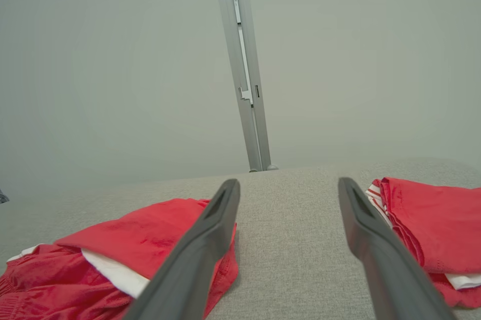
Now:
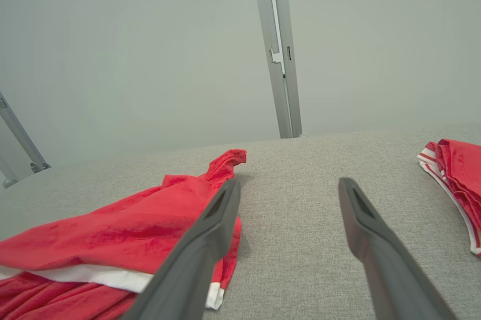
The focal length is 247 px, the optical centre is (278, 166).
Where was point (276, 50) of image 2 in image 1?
[245, 88]
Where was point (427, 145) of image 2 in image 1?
[374, 181]
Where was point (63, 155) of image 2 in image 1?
[22, 186]
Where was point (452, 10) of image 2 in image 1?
[399, 58]
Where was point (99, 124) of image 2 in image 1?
[64, 155]
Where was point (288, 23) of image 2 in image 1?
[255, 65]
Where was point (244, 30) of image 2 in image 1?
[214, 69]
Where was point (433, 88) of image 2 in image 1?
[387, 124]
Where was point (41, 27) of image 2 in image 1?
[9, 59]
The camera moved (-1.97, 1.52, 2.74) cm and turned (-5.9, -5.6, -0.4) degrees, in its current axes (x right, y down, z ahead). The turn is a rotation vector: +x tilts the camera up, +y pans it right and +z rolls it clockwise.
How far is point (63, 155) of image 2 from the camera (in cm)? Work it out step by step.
Same point in image 1: (22, 186)
Lens distortion: too large to triangulate
Depth ≈ 87.4 cm
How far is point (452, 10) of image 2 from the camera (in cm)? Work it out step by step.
Same point in image 1: (399, 58)
Lens distortion: too large to triangulate
Depth ≈ 53.6 cm
